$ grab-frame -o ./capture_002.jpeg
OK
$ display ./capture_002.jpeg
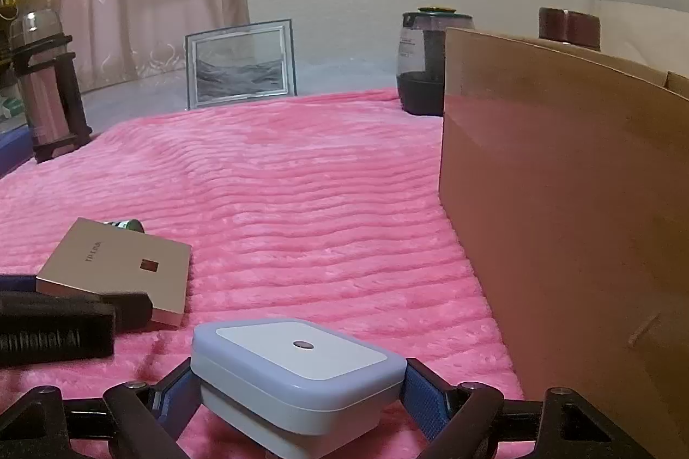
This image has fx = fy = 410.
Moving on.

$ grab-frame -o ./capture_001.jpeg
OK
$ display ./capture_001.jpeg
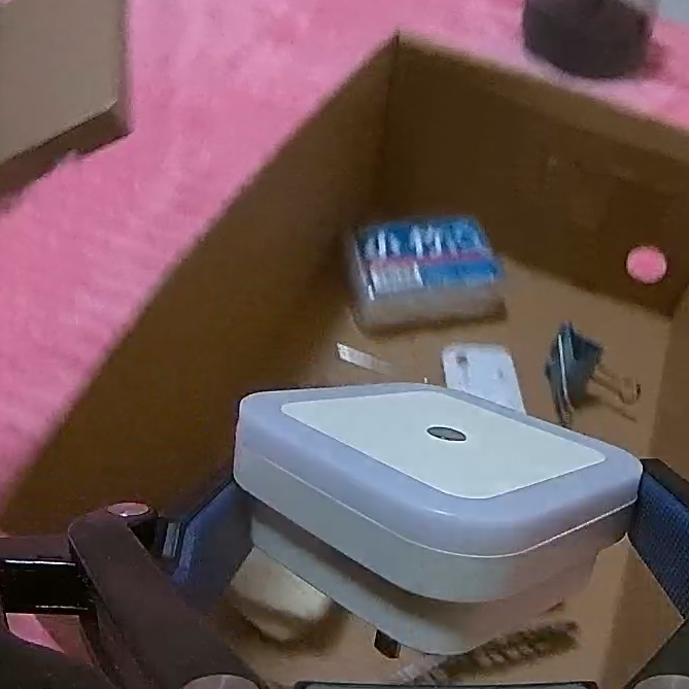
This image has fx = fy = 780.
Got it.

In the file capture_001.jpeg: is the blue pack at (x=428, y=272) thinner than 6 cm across No.
